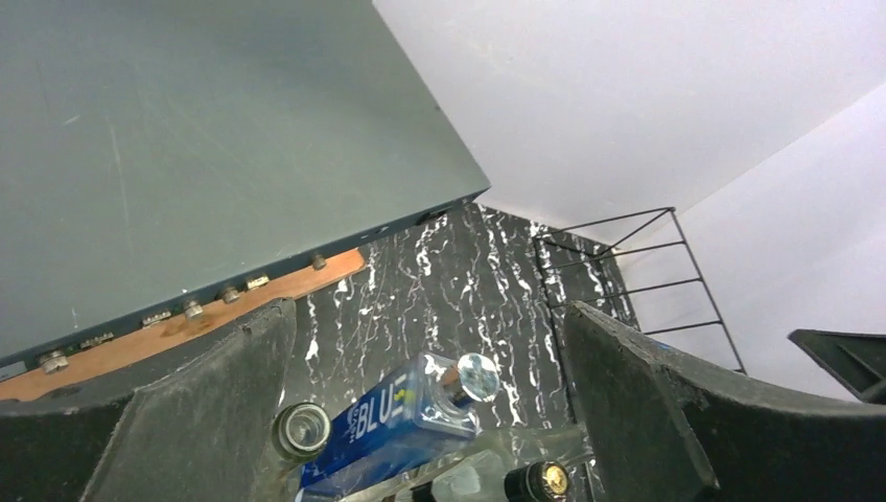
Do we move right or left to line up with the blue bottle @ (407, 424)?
left
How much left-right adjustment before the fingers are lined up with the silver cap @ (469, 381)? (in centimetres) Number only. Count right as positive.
2.6
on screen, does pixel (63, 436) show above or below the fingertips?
Below
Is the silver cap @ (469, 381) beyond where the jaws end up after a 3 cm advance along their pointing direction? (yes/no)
Yes
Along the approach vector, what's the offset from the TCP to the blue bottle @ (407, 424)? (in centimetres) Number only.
3.0
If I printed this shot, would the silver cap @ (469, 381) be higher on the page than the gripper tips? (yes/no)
No
